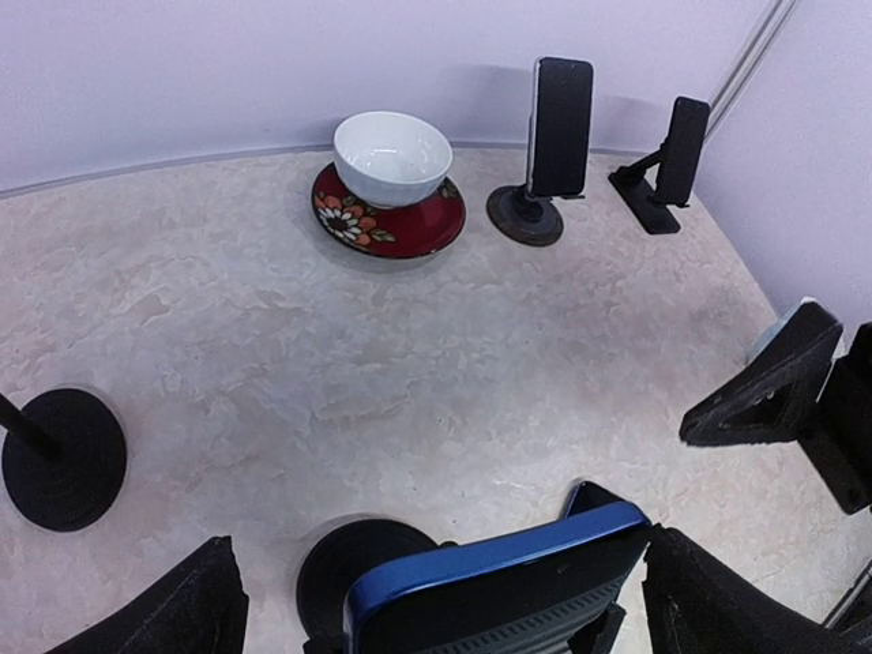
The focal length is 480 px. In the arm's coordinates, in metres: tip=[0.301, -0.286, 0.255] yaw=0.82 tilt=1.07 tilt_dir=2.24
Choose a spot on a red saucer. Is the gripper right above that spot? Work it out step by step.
Red saucer: at (406, 232)
Spot straight below the gripper: (443, 565)
Gap right in the picture ≈ 0.034 m, after correcting for the viewing angle (in raw pixels, the point is left of the landing spot)
Gap up in the picture ≈ 0.336 m
Picture right, in the arm's axes = (cos(yaw), sin(yaw)) = (cos(0.82), sin(0.82)) = (0.682, 0.731)
Picture up, in the arm's axes = (-sin(yaw), cos(yaw)) = (-0.731, 0.682)
Move = gap right * picture right + gap up * picture up = 0.034 * (0.682, 0.731) + 0.336 * (-0.731, 0.682) = (-0.222, 0.254) m
Goal = tip + move = (0.301, -0.286) + (-0.222, 0.254) = (0.079, -0.032) m
Length of the move = sqrt((-0.222)^2 + 0.254^2) = 0.337 m
Lined up (within 0.02 m)? 0.337 >= 0.02, so no
